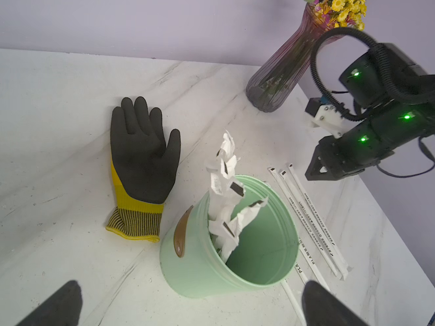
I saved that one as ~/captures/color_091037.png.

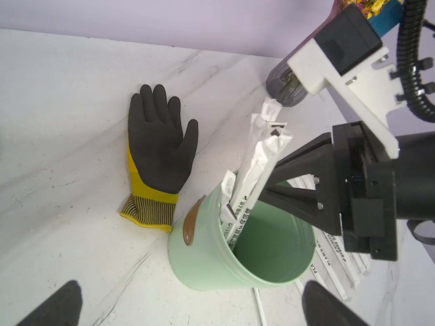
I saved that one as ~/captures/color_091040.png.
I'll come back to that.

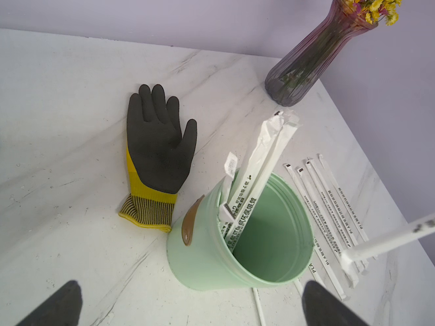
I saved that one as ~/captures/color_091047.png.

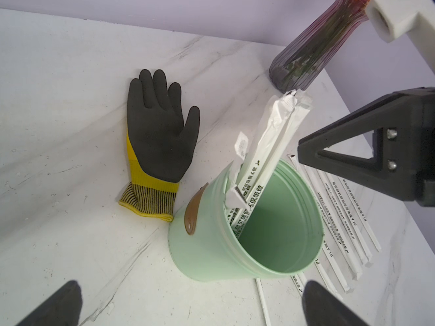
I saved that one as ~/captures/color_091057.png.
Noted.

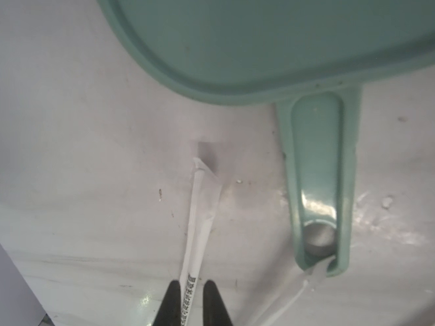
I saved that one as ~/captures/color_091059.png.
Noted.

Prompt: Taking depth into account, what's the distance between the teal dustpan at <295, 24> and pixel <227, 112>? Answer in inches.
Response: Estimated: 1.3 in.

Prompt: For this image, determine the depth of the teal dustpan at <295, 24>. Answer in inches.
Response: 2.4 in.

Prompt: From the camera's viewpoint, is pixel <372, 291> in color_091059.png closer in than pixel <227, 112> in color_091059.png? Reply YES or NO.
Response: NO

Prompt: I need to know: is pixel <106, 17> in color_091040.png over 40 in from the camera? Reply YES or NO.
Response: NO

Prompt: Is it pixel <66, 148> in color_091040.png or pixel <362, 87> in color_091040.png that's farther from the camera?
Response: Pixel <66, 148> in color_091040.png is the farther one.

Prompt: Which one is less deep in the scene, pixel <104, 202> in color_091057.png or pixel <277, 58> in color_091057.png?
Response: I'd say pixel <104, 202> in color_091057.png.

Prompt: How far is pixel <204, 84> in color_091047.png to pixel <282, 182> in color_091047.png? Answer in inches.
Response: 12.5 in

